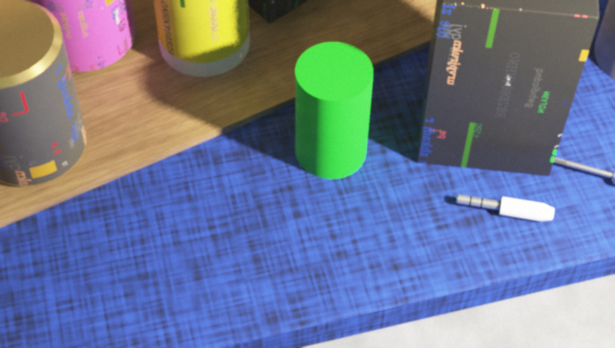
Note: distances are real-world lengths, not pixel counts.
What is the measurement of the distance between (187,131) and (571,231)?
10.70 inches

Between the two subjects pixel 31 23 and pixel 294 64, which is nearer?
pixel 31 23

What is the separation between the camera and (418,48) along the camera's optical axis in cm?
83.8

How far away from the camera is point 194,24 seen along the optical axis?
77.0 cm

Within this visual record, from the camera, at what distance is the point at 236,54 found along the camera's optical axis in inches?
31.97

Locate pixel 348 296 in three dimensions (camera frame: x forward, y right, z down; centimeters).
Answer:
(71.6, 2.6, 7.9)

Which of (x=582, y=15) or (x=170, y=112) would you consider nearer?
(x=582, y=15)

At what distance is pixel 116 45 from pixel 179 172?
109 mm

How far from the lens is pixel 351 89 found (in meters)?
0.71

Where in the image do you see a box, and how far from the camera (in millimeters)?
(502,81), 700 millimeters

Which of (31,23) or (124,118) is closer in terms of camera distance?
(31,23)

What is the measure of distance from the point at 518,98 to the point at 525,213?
0.269ft

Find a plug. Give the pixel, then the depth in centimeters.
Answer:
(511, 207), 74.4 centimeters

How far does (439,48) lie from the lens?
682 mm

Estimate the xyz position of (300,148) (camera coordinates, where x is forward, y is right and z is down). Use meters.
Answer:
(0.762, -0.005, -0.017)

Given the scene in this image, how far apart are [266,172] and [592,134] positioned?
0.766 ft

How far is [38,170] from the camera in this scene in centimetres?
74.0

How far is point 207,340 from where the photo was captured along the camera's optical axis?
2.288 ft

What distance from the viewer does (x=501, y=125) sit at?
73.4cm
